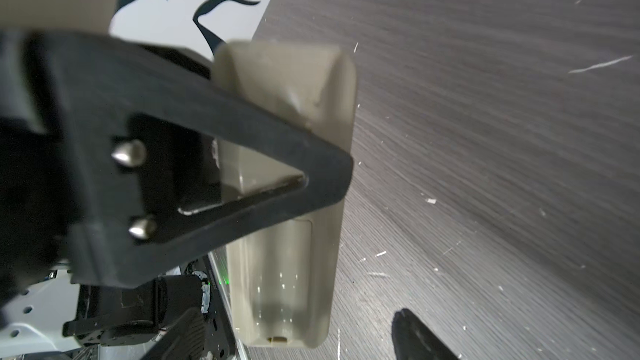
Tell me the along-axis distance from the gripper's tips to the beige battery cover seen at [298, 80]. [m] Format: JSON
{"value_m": 0.018}
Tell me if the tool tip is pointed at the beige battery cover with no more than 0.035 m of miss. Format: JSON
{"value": false}
